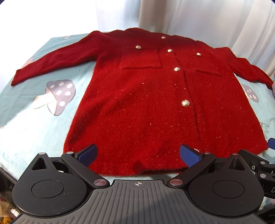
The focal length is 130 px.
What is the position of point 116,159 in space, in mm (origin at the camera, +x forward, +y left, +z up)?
(200, 37, -77)

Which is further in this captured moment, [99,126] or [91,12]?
[91,12]

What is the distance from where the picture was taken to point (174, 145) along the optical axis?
0.215 m

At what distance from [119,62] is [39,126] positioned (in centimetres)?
26.9

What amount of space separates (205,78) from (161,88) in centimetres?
14.4

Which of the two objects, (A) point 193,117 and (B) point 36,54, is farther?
(B) point 36,54

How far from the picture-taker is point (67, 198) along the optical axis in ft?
0.141

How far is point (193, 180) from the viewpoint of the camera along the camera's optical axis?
63 millimetres

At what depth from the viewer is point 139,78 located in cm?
30.8

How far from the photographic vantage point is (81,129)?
0.739ft

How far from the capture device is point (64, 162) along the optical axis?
0.252ft

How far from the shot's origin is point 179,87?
0.965ft

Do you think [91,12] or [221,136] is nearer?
[221,136]

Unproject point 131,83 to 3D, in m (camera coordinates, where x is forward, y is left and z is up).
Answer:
(0.295, 0.017, 0.065)

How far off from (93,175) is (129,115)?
0.612 ft

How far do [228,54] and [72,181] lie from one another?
0.603 meters

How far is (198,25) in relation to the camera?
46.8 cm
